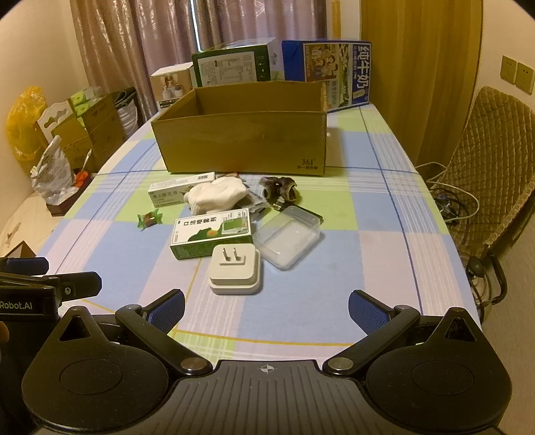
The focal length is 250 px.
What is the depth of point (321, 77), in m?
0.585
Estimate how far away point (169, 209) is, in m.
0.439
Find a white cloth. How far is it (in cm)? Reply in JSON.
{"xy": [214, 197], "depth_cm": 36.8}
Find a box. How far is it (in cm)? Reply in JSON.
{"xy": [264, 127], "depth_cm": 40.8}
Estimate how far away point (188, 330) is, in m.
0.276
